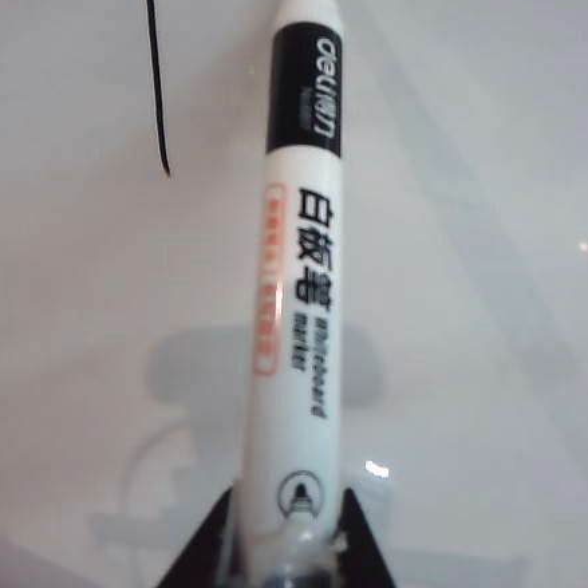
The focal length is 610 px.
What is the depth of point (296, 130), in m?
0.12
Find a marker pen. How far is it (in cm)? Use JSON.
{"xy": [291, 480], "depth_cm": 9.2}
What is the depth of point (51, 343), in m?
0.26
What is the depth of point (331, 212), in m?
0.11
